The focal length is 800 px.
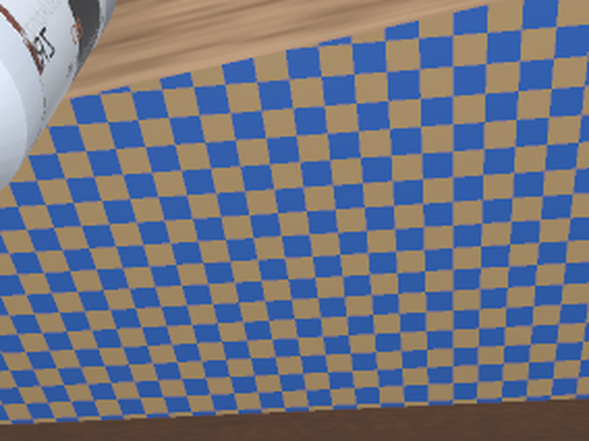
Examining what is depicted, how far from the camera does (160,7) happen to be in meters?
0.258

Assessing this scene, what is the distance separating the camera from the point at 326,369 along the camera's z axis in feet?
1.161

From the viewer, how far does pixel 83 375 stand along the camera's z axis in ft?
1.193

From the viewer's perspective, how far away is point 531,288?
0.321 meters

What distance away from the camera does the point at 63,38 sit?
205 mm

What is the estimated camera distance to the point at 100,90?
10.91 inches

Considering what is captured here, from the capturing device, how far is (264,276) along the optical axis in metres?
0.324

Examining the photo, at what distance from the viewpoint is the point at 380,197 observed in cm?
29.8
